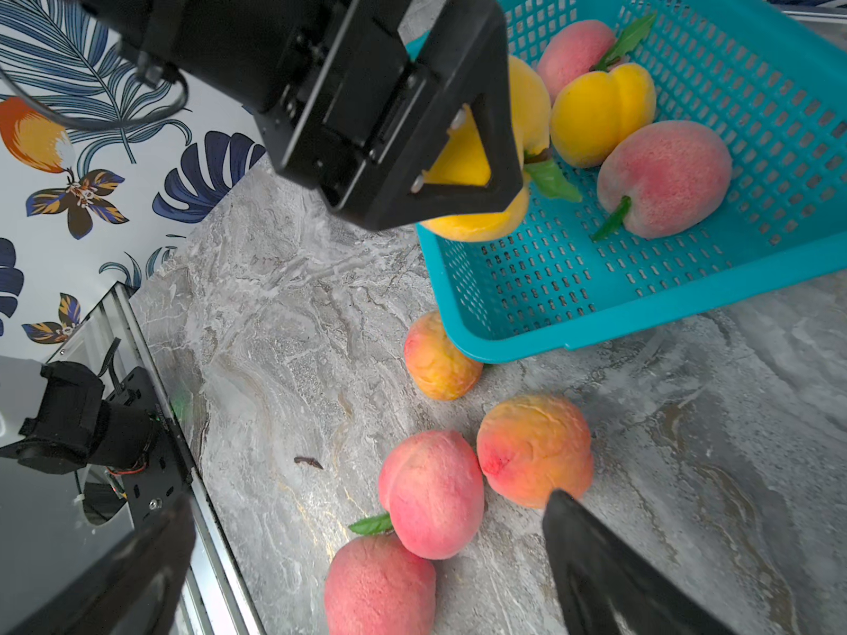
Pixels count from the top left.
The lateral correction needed for the orange-pink peach located at (534, 445) is to the right.
The camera is separated from the orange-pink peach located at (534, 445) by 21.8cm.
